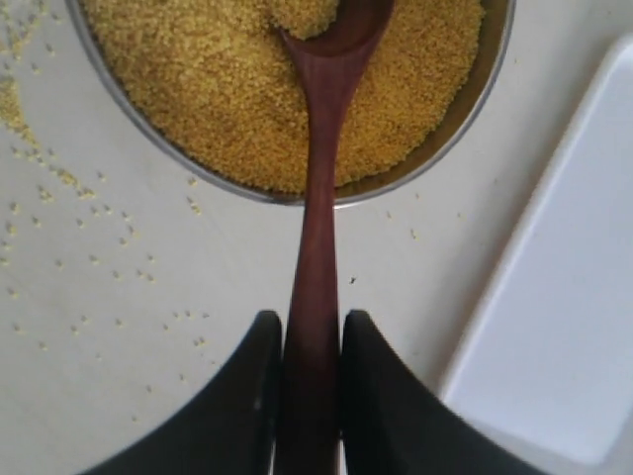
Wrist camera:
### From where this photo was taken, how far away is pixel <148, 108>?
14.6 centimetres

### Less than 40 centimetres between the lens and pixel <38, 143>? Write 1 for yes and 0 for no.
1

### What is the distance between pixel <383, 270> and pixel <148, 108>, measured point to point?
14.3 centimetres

